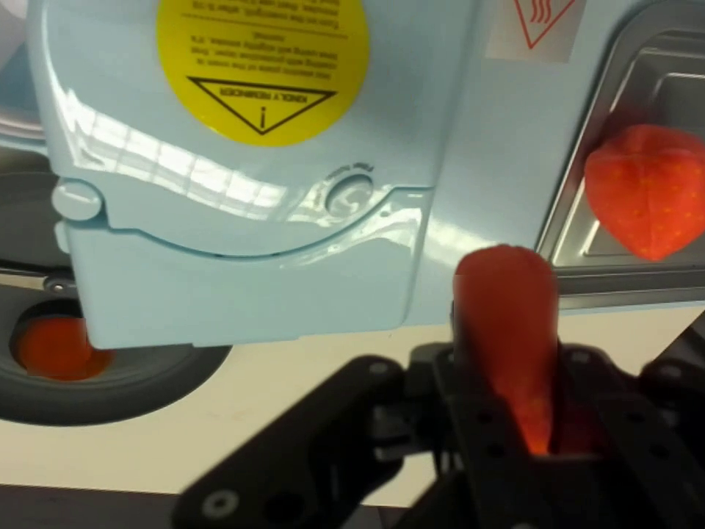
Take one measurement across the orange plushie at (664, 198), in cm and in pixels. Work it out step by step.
Physical size ≈ 5.3 cm
Endpoints: (615, 136), (695, 237)
Apparent size = √((695 − 615)² + (237 − 136)²) = 129 px
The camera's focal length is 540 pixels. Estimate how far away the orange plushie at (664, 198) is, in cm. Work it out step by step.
Distance = focal length × physical size ÷ apparent size = 540 × 5.3 ÷ 129 = 22.2 cm
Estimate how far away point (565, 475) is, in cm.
9.2
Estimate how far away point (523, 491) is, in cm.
7.7
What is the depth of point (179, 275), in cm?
21.2
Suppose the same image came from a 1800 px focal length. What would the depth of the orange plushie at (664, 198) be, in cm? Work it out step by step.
Distance = focal length × physical size ÷ apparent size = 1800 × 5.3 ÷ 129 = 74.0 cm
